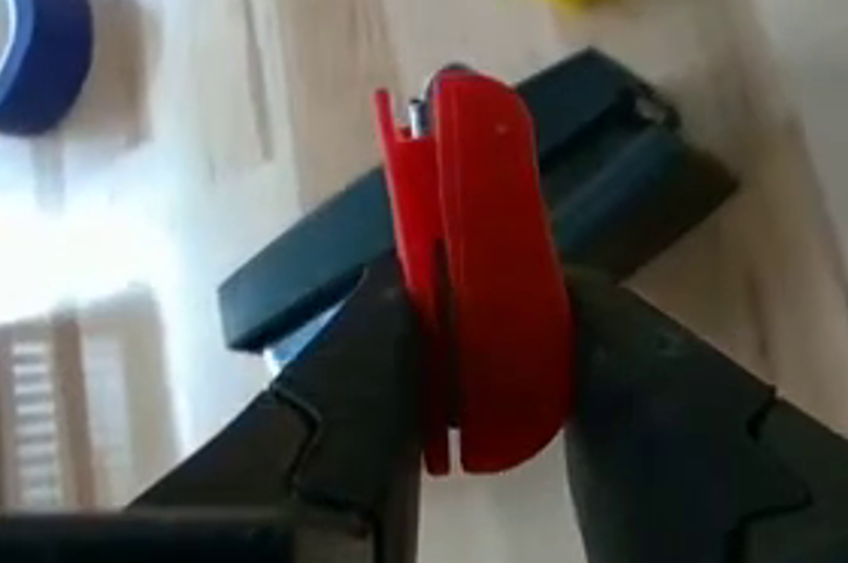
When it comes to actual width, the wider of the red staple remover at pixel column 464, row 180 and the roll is the roll.
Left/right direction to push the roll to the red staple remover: right.
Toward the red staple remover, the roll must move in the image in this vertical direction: down.
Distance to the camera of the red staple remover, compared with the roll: closer.
